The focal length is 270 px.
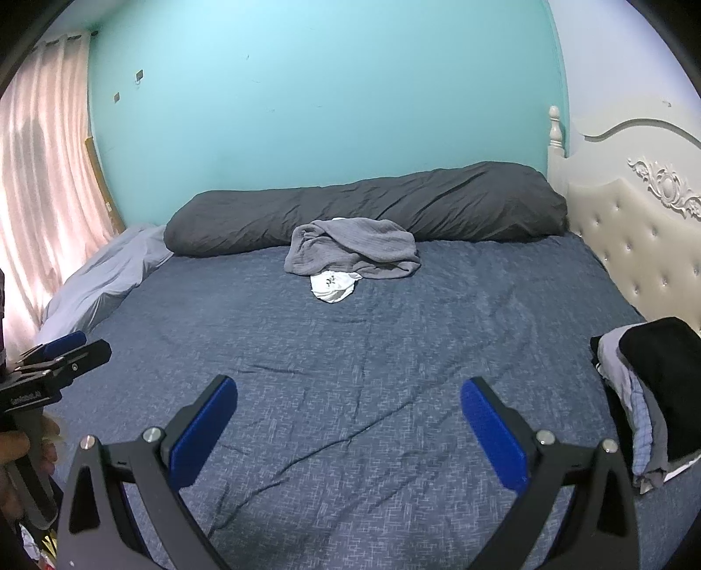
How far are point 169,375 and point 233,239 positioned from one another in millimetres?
644

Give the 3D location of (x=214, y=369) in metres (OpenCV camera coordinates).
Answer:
(-0.328, 0.166, 0.583)

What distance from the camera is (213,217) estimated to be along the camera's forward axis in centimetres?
106.3

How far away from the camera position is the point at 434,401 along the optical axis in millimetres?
469

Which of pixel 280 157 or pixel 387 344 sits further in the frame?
pixel 280 157

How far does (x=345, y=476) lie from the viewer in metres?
0.376

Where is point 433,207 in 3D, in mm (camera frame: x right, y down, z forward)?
(302, -338, 892)

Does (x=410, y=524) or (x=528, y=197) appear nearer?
(x=410, y=524)

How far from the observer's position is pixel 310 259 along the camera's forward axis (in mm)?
868

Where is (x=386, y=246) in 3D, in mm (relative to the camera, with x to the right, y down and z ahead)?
(117, -174, 837)

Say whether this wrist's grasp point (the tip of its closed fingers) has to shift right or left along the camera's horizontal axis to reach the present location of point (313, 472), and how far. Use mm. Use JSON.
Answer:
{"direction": "left", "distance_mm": 62}

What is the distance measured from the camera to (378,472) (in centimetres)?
37.8

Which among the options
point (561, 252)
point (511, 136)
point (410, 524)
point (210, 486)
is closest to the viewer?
point (410, 524)

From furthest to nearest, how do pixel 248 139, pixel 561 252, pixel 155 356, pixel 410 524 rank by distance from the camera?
pixel 248 139 → pixel 561 252 → pixel 155 356 → pixel 410 524

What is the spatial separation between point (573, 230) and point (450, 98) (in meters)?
0.765

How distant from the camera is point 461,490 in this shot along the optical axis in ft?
1.044

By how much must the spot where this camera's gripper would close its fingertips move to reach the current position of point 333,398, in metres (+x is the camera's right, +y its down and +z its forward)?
(-0.032, 0.153, 0.375)

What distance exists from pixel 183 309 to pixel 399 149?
3.554 ft

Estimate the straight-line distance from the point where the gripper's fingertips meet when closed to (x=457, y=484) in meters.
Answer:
0.367

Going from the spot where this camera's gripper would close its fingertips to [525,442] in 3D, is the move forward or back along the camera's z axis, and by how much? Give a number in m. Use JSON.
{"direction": "back", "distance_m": 0.065}

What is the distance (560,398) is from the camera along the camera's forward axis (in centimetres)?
38.8

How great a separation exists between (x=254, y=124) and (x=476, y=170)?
1.029m

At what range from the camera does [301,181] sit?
1181 millimetres

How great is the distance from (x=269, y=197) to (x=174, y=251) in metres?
0.578

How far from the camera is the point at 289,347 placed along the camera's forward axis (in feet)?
2.059

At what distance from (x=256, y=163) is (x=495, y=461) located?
1.404 m
